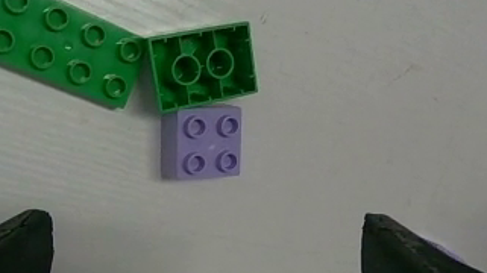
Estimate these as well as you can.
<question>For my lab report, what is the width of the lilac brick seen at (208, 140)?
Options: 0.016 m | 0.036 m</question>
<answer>0.036 m</answer>
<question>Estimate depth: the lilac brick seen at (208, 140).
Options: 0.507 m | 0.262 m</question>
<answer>0.262 m</answer>
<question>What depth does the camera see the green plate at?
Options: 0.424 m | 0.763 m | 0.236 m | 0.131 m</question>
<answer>0.236 m</answer>
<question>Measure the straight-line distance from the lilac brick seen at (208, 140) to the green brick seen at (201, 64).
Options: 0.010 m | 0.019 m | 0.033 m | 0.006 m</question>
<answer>0.033 m</answer>
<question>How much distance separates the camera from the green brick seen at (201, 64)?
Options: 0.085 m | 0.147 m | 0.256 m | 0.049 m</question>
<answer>0.256 m</answer>
